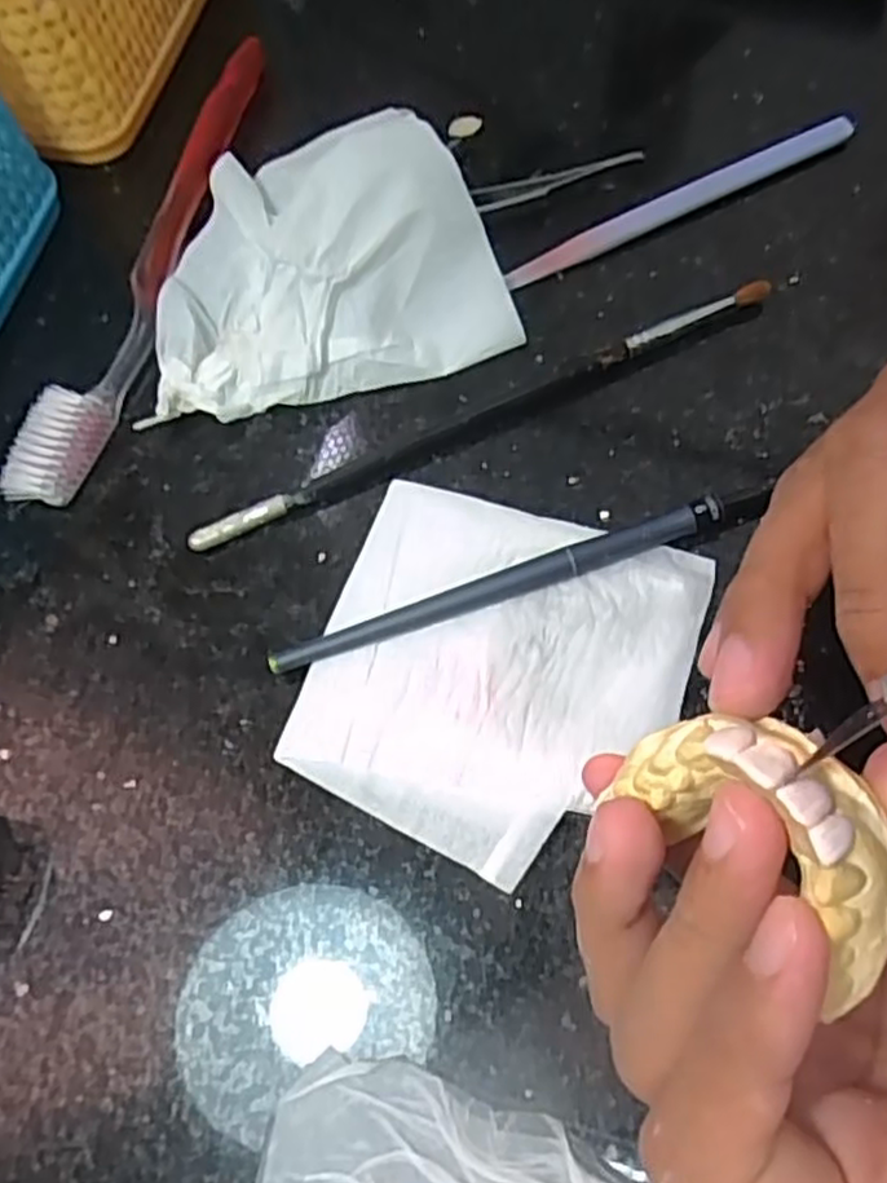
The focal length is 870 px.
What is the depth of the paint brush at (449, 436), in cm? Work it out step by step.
Edges: (190, 552), (772, 290)
Real size across the line of sight: about 19.1 cm
Size in the image = sqrt((772 - 190)^2 + (552 - 290)^2) = 638 px
Distance from the camera = focal length * real size / size in the image = 870 * 19.1 / 638 = 26.0 cm
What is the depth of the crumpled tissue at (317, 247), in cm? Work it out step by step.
Edges: (154, 409), (515, 304)
Real size across the line of sight: about 11.4 cm
Size in the image = sqrt((515 - 154)^2 + (409 - 304)^2) = 376 px
Distance from the camera = focal length * real size / size in the image = 870 * 11.4 / 376 = 26.4 cm
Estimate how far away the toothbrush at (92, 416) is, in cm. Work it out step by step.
Edges: (259, 43), (29, 502)
Real size across the line of sight: about 16.6 cm
Size in the image = sqrt((259 - 29)^2 + (502 - 43)^2) = 513 px
Distance from the camera = focal length * real size / size in the image = 870 * 16.6 / 513 = 28.2 cm
